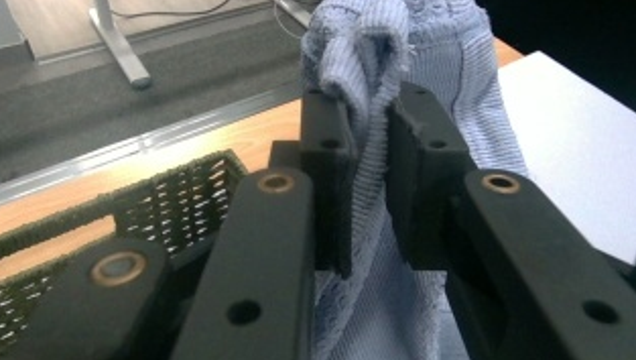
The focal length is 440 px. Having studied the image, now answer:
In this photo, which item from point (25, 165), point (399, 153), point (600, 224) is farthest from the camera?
point (25, 165)

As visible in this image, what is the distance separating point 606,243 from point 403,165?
0.47m

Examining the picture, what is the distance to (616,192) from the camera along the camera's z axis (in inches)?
19.93

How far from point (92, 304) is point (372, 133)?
0.07m

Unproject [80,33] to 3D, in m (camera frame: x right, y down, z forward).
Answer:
(-0.892, -0.551, 1.657)

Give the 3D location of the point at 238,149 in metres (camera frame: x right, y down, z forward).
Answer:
(-0.090, -0.036, 0.510)

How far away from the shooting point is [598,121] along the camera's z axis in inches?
23.26

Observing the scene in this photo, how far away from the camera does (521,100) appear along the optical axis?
60.2cm

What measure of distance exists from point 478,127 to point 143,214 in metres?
0.25

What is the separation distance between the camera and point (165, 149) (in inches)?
19.46

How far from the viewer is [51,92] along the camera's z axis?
4.706ft

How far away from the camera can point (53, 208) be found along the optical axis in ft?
1.41

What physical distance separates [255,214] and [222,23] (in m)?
1.93

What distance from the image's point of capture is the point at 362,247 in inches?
4.36

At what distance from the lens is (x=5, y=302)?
29.5 centimetres

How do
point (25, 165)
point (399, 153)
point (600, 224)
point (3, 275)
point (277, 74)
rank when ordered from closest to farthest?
1. point (399, 153)
2. point (3, 275)
3. point (600, 224)
4. point (25, 165)
5. point (277, 74)

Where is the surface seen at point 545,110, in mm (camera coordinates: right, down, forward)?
(314, -96, 592)

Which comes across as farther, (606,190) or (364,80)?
(606,190)

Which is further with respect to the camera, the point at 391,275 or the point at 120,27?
the point at 120,27

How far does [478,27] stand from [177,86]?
1537mm

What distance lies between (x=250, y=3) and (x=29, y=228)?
75.40 inches

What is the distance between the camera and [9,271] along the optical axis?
38.1 cm

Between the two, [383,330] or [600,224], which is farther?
[600,224]
